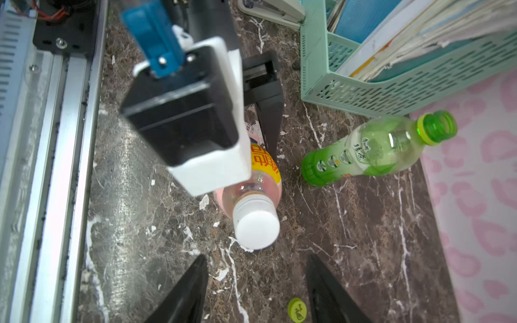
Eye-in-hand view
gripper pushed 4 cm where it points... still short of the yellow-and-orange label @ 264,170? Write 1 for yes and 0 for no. 1
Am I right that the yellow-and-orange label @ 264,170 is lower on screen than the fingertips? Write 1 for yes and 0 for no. 0
